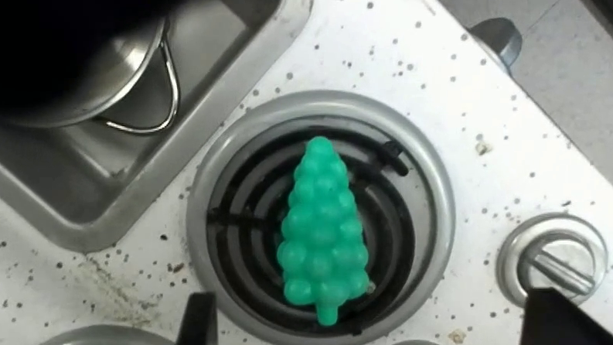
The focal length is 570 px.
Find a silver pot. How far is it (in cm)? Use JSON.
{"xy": [121, 62], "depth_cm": 28.4}
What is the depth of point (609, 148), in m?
0.87
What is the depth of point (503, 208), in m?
0.28
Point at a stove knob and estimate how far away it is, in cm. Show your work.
Location: (554, 251)
Endpoints: (498, 261), (606, 256)
Span in pixels = sqrt((606 - 498)**2 + (261 - 256)**2) = 108 px
Physical span ~ 5.3 cm
Depth = focal length * physical span / span in pixels = 570 * 5.3 / 108 = 28.0 cm
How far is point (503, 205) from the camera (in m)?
0.28
